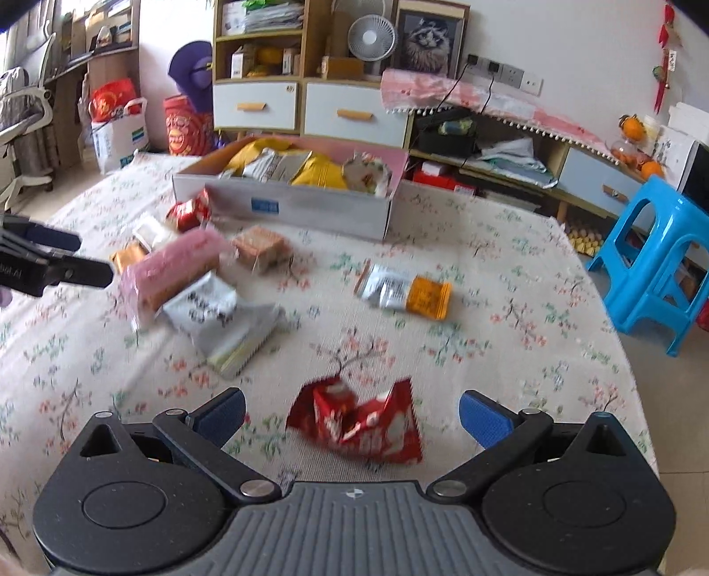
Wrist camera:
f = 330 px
If the robot picked up the white-and-orange pack located at (x=405, y=290), it would carry it to the biscuit pack located at (x=259, y=243) by moving it to the left in the frame.
The answer for where the small red pack located at (x=358, y=421) is vertically in the image relative to the white-and-orange pack located at (x=405, y=290) is down.
Given the location of the small red pack located at (x=358, y=421), the move that brings the biscuit pack located at (x=259, y=243) there in camera terms is 8.0 cm to the right, 10.7 cm down and 11.0 cm back.
The depth of the small red pack located at (x=358, y=421) relative to the white-and-orange pack located at (x=405, y=290), from the camera's perspective: closer.
